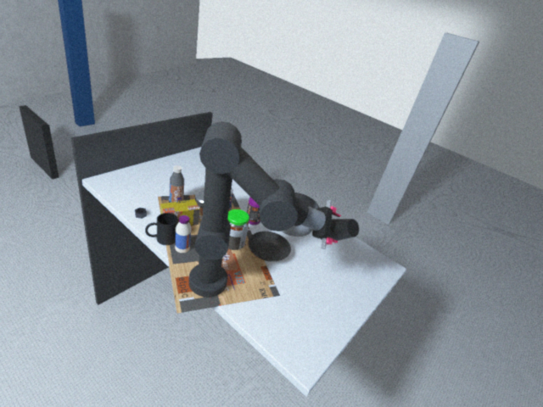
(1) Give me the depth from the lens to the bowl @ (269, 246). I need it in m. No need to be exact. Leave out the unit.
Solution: 1.2
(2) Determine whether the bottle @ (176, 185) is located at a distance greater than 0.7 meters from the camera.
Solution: yes
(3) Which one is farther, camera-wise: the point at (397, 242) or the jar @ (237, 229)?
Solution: point at (397, 242)
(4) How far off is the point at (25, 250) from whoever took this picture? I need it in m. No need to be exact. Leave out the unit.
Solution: 2.0
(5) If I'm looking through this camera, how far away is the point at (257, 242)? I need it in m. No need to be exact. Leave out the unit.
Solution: 1.2
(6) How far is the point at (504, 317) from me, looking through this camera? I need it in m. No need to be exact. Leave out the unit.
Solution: 2.3
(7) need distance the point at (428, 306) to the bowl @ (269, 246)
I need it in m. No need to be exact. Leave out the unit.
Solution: 1.5
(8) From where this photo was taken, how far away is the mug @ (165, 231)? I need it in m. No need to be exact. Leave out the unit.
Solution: 1.1
